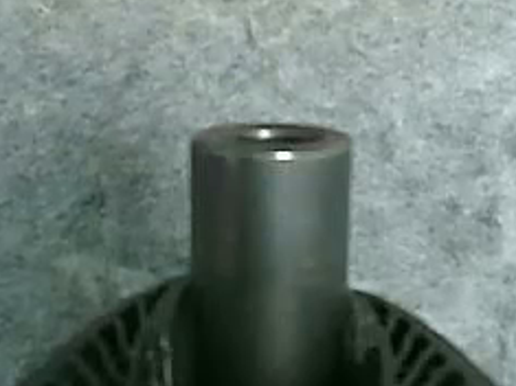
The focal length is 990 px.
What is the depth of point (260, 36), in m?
0.227
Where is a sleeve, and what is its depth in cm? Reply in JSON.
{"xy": [273, 231], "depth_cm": 11.2}
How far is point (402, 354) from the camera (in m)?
0.111
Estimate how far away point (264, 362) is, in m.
0.112
